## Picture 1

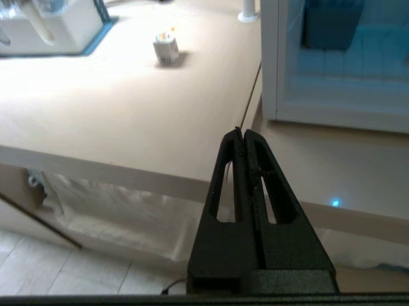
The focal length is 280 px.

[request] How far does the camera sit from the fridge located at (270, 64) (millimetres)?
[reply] 362
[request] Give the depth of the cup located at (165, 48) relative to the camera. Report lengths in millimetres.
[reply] 590
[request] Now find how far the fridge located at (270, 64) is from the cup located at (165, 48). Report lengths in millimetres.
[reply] 302
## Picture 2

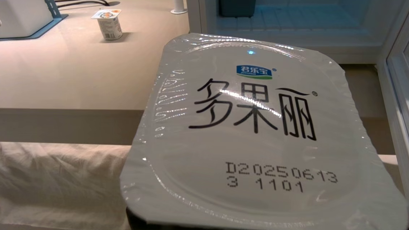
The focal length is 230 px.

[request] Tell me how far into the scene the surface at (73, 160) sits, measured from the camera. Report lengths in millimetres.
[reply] 749
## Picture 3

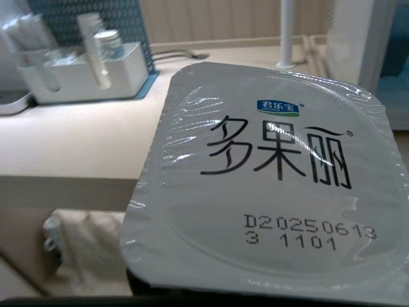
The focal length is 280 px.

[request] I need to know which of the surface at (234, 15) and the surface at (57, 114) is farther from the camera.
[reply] surface at (234, 15)
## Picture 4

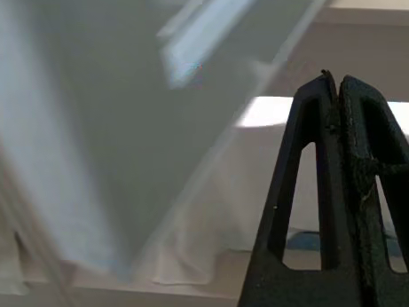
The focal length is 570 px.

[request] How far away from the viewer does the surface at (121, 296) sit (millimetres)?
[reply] 866
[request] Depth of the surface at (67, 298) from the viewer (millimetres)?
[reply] 902
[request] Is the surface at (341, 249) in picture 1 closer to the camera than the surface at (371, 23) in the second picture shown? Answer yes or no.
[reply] No.
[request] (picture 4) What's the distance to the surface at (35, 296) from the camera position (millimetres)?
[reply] 911
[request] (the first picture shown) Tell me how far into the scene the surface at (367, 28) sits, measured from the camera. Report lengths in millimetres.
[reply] 480
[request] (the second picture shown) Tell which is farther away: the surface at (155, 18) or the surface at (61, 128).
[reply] surface at (155, 18)
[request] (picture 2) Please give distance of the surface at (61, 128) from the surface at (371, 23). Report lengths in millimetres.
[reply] 612
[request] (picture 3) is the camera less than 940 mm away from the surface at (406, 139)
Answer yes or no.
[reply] Yes.
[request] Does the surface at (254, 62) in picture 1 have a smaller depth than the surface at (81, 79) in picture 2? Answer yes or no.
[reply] No.
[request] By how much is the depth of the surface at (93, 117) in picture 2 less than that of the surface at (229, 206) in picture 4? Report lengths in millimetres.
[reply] 374
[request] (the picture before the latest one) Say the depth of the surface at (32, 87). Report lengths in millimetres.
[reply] 761
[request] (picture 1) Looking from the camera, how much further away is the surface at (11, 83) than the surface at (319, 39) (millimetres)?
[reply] 237
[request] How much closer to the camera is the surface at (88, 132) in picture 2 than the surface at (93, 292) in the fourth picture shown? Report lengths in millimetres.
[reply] 426
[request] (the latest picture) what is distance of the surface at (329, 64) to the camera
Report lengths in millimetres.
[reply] 461
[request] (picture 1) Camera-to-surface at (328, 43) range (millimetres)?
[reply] 451
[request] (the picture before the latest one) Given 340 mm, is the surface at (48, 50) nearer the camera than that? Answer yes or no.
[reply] No.
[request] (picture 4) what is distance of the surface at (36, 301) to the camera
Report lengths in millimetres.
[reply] 926
